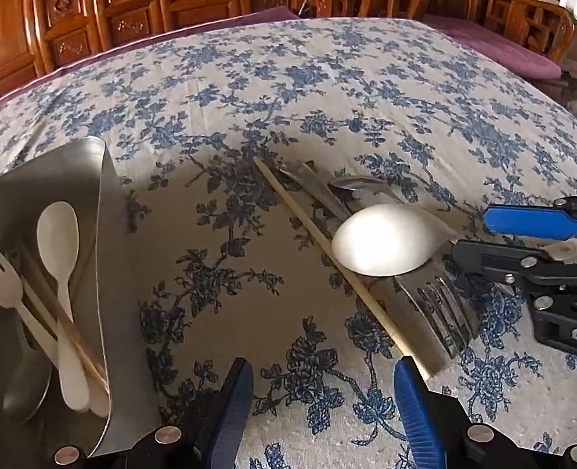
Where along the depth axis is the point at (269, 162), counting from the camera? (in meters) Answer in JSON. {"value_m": 0.268}
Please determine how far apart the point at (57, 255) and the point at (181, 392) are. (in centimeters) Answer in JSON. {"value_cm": 12.6}
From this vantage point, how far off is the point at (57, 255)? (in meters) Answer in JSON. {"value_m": 0.197}
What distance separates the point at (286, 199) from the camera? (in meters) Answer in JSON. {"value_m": 0.233}
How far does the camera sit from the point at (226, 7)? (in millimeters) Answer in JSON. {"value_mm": 1043}
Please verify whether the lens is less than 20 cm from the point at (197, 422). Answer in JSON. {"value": true}
